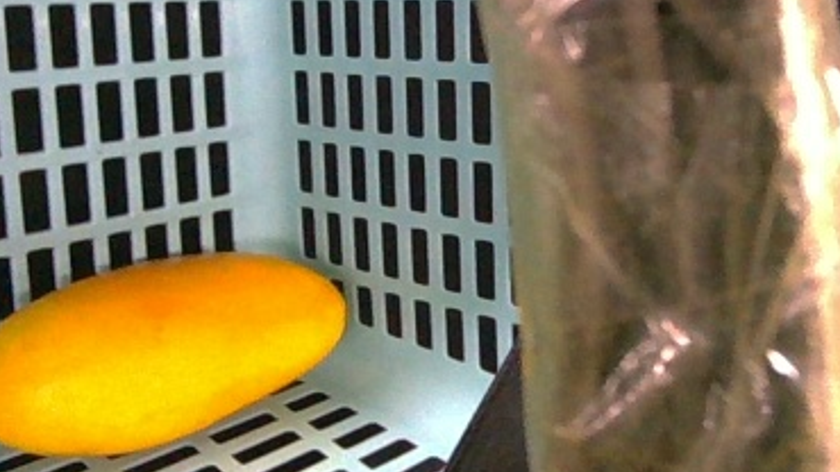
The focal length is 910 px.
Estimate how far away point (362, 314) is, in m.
0.34
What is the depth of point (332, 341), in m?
0.33
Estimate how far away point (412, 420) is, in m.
0.31
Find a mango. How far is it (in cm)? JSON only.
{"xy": [148, 352], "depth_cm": 29.0}
